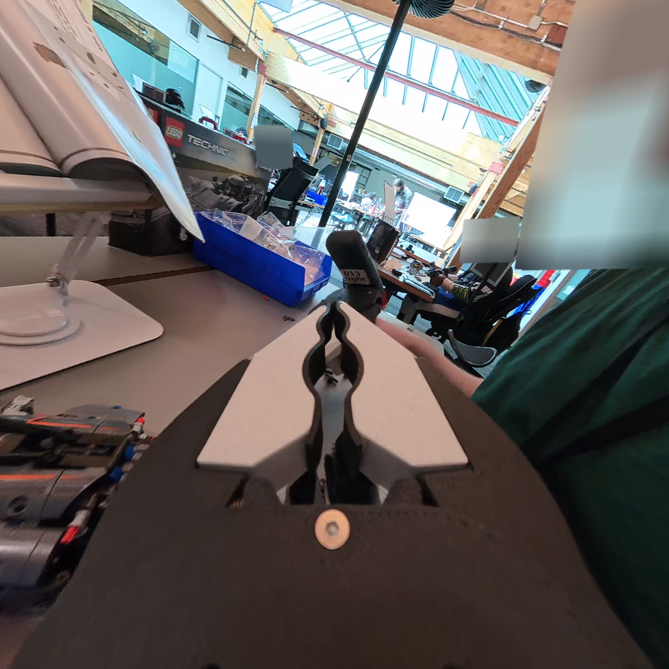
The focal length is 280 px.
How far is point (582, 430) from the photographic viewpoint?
0.227m

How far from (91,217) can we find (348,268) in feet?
1.020

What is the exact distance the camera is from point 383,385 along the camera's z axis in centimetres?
8.4

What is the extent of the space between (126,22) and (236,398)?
7.797 meters

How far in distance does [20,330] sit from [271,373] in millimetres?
375

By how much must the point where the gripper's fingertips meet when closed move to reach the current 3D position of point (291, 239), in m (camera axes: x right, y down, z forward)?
(-0.114, -0.237, 0.595)

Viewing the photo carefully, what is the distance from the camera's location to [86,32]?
1.139ft

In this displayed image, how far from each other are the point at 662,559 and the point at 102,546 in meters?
0.279

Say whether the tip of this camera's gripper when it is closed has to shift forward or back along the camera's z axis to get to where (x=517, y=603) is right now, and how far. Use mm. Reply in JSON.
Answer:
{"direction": "back", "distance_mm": 111}

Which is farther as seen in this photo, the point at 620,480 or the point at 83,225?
the point at 83,225

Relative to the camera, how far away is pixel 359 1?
3.433 meters

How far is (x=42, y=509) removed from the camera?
0.155 m

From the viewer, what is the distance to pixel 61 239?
0.495 m

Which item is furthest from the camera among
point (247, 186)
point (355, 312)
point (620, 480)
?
point (247, 186)

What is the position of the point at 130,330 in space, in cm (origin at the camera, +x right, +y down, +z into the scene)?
(-27.1, -0.6, 37.2)

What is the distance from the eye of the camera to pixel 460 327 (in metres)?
2.169

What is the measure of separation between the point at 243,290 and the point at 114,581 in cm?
61.3

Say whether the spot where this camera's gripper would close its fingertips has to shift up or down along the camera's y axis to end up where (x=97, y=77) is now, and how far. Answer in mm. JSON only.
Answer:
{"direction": "up", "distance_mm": 291}

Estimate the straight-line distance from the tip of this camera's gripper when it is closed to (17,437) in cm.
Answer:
21.5

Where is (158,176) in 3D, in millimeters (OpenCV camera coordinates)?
(-232, -208, 369)

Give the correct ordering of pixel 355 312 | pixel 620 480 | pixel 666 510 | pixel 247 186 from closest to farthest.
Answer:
1. pixel 355 312
2. pixel 666 510
3. pixel 620 480
4. pixel 247 186

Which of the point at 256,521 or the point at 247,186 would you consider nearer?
the point at 256,521

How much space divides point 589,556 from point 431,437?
241mm

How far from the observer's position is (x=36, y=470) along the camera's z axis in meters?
0.166

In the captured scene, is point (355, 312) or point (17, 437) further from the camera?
point (17, 437)

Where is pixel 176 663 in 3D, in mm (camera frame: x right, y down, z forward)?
(-21, 43, 36)

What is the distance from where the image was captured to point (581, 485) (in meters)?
0.215
